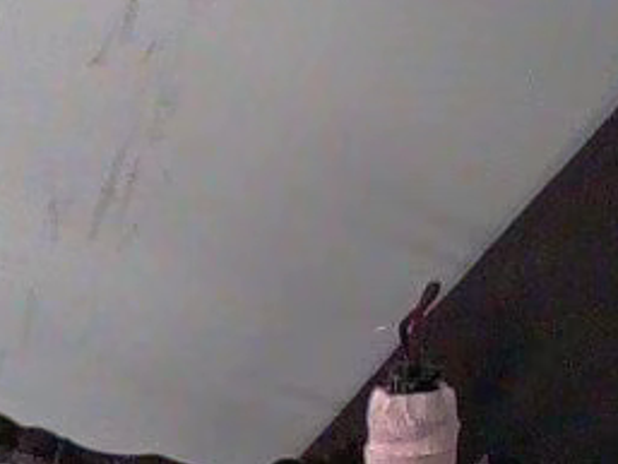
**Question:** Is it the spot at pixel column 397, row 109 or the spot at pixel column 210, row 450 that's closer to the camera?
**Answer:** spot at pixel column 397, row 109

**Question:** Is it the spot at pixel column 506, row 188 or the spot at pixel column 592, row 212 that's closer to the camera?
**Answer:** spot at pixel column 592, row 212

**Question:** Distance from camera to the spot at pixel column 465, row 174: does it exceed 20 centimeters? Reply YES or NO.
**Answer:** YES.

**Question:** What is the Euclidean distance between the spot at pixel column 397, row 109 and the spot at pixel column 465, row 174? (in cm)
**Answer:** 4.6

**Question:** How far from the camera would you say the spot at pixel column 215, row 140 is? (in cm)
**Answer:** 40.1

